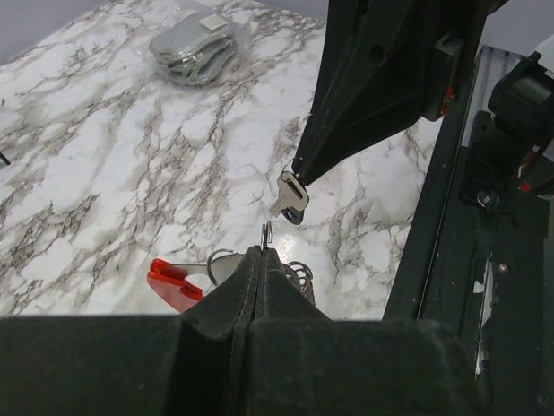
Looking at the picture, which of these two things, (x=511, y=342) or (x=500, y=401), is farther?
(x=511, y=342)

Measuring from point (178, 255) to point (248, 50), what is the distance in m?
0.426

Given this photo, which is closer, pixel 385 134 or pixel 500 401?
pixel 385 134

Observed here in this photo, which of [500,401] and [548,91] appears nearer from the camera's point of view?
[500,401]

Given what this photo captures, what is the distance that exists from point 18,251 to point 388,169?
477 mm

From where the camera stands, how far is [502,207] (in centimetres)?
45.9

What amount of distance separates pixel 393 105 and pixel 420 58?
0.091 feet

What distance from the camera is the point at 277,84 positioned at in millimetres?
593

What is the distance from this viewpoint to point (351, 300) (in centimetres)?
38.4

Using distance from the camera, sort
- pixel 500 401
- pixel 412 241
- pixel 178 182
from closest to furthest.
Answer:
pixel 500 401, pixel 412 241, pixel 178 182

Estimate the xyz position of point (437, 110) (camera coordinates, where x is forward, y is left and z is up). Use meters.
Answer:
(0.197, -0.090, 0.055)

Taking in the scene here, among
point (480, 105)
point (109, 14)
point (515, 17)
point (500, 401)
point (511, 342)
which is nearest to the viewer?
point (500, 401)

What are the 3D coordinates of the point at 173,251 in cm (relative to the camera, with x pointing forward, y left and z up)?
(40.7, 12.0, -5.1)

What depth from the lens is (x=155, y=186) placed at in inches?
18.08

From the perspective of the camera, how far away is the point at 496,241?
434 mm

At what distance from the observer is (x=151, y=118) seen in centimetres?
53.2

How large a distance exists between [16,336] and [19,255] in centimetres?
45.3

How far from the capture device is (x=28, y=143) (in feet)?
1.612

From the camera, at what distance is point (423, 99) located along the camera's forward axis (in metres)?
0.195

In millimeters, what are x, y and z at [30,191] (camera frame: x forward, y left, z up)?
(446, 317, 21)

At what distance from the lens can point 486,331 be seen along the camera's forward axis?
368mm

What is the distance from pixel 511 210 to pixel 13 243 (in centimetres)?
61.9

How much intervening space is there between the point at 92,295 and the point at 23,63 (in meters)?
0.469
